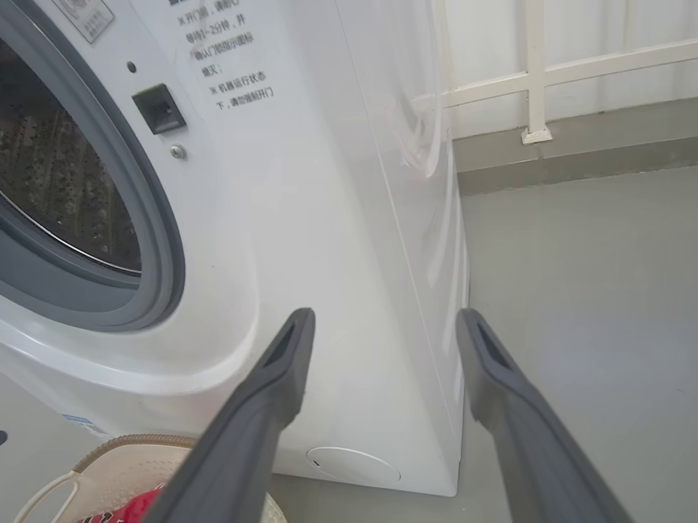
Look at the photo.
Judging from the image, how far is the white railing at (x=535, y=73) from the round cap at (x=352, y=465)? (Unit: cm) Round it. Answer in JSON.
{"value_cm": 83}

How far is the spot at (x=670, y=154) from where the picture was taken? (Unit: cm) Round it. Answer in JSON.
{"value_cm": 68}

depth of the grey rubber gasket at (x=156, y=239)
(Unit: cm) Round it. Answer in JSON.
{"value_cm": 24}

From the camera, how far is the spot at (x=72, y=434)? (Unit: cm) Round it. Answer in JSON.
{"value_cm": 67}

